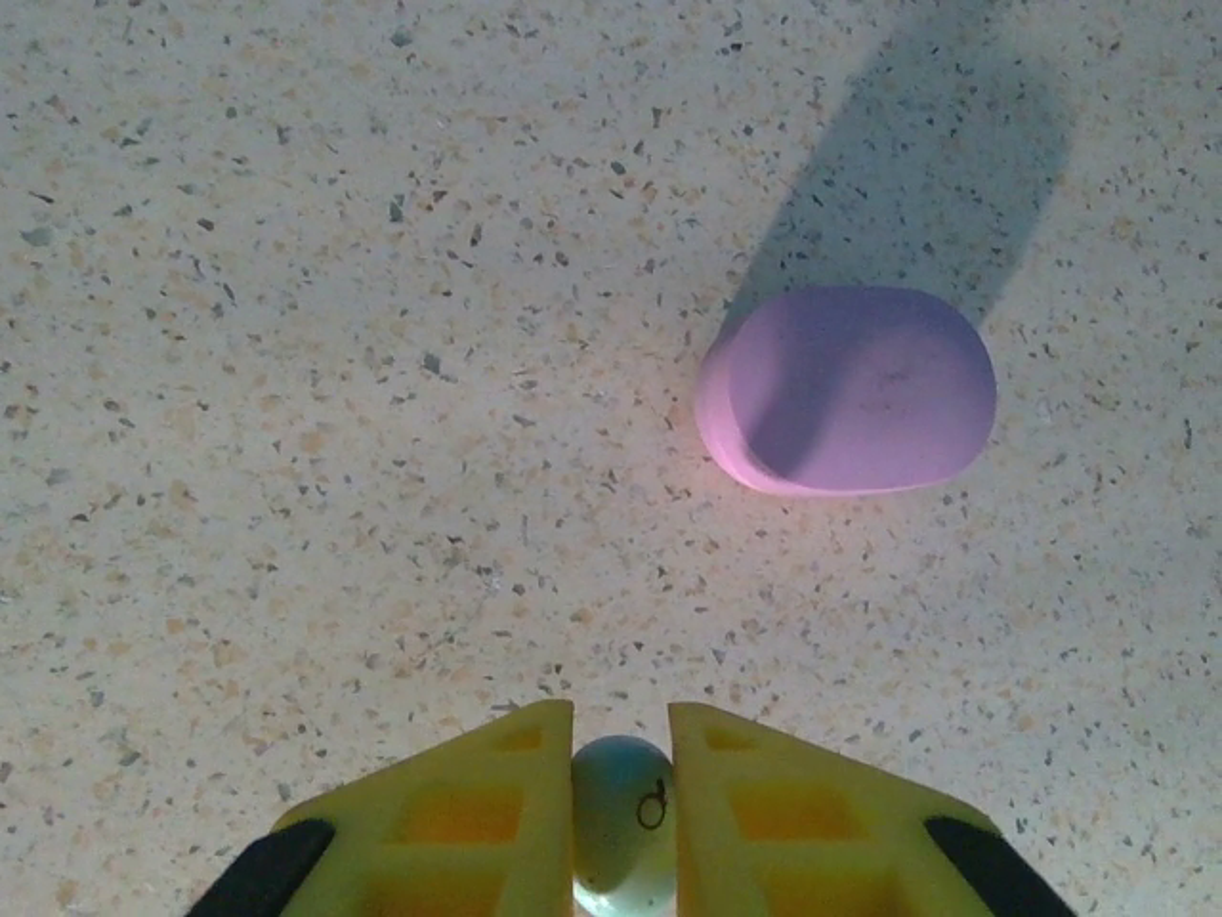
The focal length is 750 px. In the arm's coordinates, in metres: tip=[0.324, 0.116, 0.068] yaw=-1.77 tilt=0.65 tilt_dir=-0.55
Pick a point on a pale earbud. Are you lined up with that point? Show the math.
Pale earbud: at (625, 824)
Spot straight below the gripper: (624, 744)
Gap right in the image ≈ -0.002 m
Gap up in the image ≈ -0.007 m
Image right, in the arm's axes = (cos(yaw), sin(yaw)) = (cos(-1.77), sin(-1.77)) = (-0.198, -0.980)
Image up, in the arm's axes = (-sin(yaw), cos(yaw)) = (0.980, -0.198)
Move = gap right · image right + gap up · image up = -0.002 · (-0.198, -0.980) + (-0.007) · (0.980, -0.198) = (-0.006, 0.003) m
Goal = tip + move = (0.324, 0.116) + (-0.006, 0.003) = (0.318, 0.119) m
Distance to move = √((-0.006)² + 0.003²) = 0.007 m
Lined up (within 0.02 m)? 0.007 < 0.02, so yes
